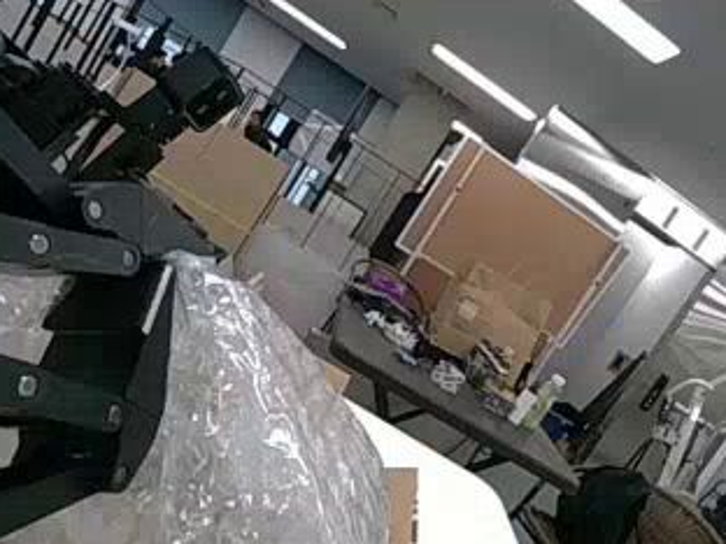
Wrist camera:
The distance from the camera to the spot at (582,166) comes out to 13.0 ft.
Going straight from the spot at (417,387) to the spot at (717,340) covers 14.5 ft.
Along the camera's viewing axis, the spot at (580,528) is 5.4 ft out.
